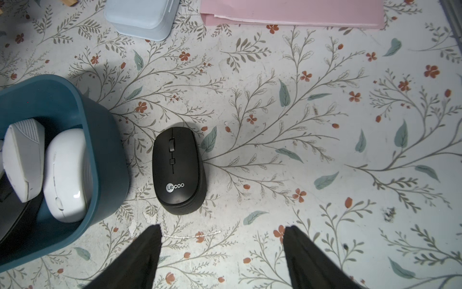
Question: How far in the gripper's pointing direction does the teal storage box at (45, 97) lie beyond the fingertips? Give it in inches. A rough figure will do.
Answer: approximately 5 in

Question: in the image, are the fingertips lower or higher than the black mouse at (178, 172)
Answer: lower

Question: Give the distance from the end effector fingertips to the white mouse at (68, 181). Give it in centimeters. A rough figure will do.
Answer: approximately 21 cm

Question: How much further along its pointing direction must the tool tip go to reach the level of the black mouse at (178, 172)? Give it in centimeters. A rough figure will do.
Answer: approximately 8 cm

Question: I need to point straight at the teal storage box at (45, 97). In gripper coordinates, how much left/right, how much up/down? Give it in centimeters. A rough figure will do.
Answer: 21 cm to the left, 5 cm up

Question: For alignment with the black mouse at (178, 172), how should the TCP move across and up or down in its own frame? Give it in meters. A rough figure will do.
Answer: 0.05 m to the left, 0.02 m down

